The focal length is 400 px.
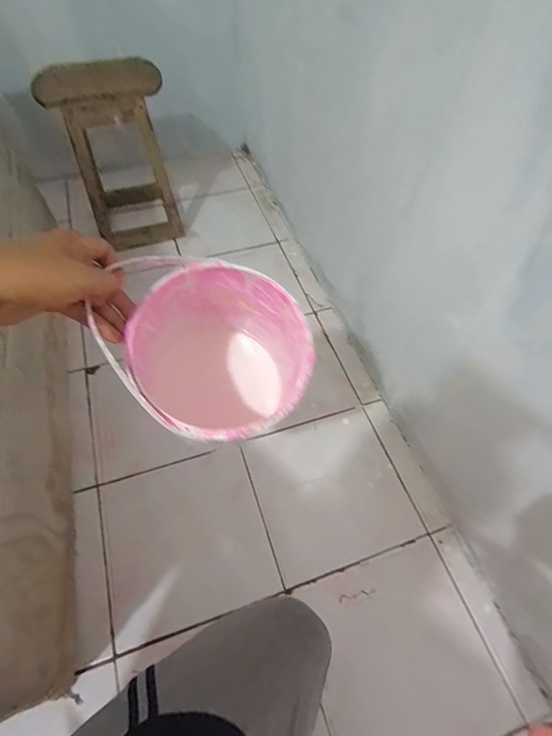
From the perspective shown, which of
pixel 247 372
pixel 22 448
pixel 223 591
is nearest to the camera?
pixel 247 372

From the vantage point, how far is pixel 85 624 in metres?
0.686

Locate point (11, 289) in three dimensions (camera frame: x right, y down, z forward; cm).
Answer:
(-18.4, -5.4, 27.9)

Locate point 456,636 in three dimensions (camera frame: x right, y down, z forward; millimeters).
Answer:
(311, 463, 689)

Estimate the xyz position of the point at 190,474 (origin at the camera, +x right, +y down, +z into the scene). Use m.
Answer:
(-0.178, 0.223, 0.836)

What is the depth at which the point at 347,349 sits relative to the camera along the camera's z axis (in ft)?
3.385

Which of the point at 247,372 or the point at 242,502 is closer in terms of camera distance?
the point at 247,372

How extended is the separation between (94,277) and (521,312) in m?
0.488

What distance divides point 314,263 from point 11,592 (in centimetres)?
99.1

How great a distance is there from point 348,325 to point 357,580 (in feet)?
1.946

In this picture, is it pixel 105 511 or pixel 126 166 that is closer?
pixel 105 511

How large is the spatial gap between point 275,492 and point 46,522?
409mm

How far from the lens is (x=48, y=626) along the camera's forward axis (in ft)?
1.864

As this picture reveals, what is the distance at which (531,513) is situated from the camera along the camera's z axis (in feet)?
1.856

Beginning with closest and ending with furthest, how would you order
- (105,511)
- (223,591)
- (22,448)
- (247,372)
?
(247,372) < (22,448) < (223,591) < (105,511)

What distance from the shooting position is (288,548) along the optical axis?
770 mm

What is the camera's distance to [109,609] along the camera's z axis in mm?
700

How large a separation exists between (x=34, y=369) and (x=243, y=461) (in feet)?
1.494

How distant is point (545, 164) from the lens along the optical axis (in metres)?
0.417

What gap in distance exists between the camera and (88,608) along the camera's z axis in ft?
2.295

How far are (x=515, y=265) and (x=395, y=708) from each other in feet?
2.277

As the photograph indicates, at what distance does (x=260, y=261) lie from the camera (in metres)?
1.148

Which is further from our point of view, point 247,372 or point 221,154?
point 221,154
